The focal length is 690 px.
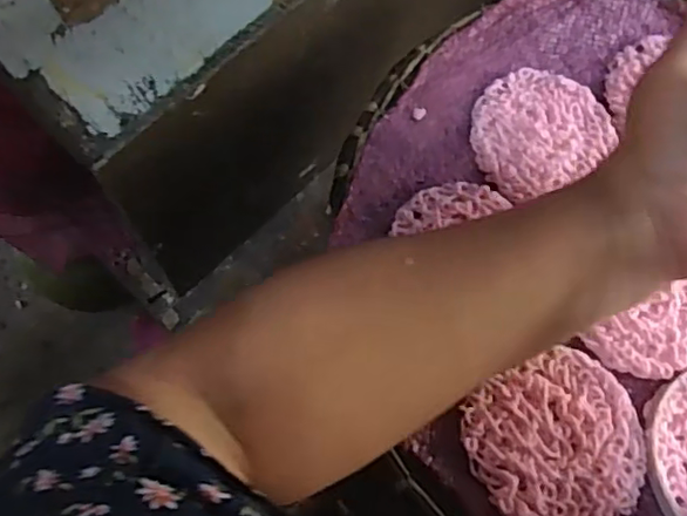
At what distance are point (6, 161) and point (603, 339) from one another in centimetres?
44.6

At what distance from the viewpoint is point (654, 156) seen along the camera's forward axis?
0.862ft

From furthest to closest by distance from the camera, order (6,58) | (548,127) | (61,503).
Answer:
(548,127) > (6,58) > (61,503)

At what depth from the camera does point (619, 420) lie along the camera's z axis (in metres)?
0.32

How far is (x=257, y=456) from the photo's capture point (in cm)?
22.7

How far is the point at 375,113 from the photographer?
35.5 centimetres

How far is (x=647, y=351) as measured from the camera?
32.7 centimetres

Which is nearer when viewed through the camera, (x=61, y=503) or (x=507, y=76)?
(x=61, y=503)

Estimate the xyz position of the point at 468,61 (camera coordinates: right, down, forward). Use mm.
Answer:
(71, -112, 377)

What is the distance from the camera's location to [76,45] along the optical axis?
0.34m

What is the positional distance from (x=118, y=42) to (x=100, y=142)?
5.7 cm

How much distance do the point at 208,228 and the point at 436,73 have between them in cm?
21.5

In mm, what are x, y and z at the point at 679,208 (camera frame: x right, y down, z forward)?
(129, -20, 261)

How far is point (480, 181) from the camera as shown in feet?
1.17

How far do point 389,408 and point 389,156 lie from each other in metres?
0.15

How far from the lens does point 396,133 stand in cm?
35.6

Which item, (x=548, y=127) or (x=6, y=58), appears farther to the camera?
(x=548, y=127)

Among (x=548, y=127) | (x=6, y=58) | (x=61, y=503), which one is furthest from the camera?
(x=548, y=127)

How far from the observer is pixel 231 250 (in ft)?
1.85

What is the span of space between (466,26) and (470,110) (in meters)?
0.06

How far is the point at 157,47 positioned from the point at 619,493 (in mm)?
299

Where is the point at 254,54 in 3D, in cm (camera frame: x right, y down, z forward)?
(-4.6, -10.8, 35.1)
